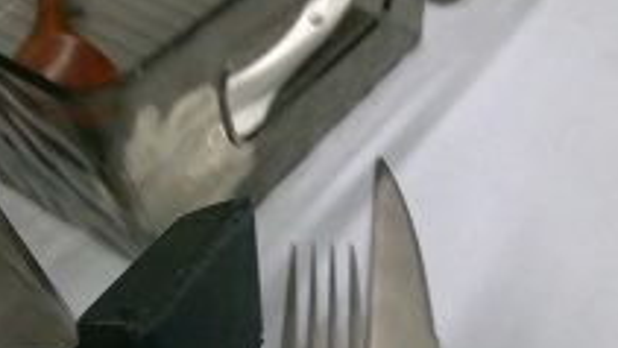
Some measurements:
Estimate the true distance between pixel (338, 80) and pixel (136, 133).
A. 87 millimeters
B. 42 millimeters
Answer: A.
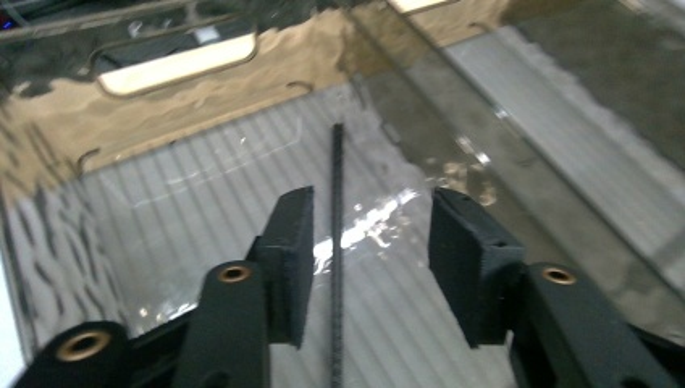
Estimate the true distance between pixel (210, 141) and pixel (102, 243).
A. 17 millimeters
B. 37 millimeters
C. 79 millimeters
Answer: C.
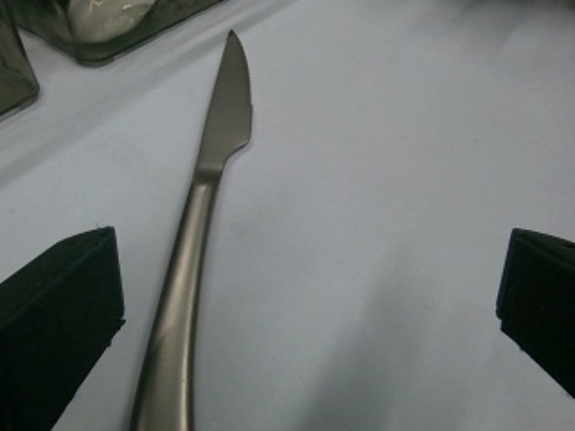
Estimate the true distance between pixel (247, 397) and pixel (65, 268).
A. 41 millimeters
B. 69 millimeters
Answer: B.
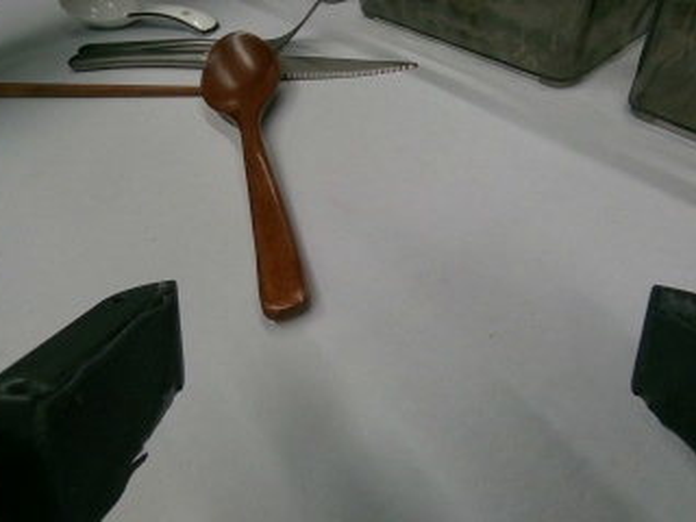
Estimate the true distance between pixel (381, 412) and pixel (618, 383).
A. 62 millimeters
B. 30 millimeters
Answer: A.
